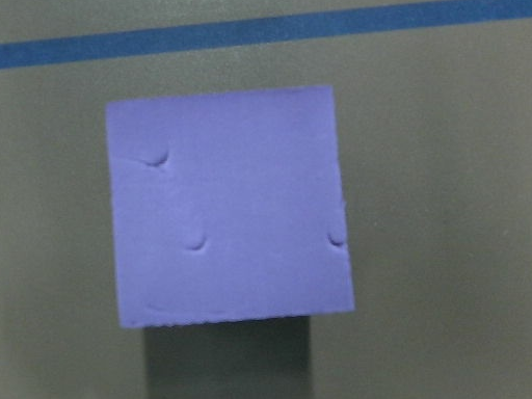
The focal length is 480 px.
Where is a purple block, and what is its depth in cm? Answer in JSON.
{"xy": [231, 232], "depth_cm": 12.5}
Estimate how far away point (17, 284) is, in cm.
18.7
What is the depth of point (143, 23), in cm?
19.0
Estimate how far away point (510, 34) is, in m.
0.187
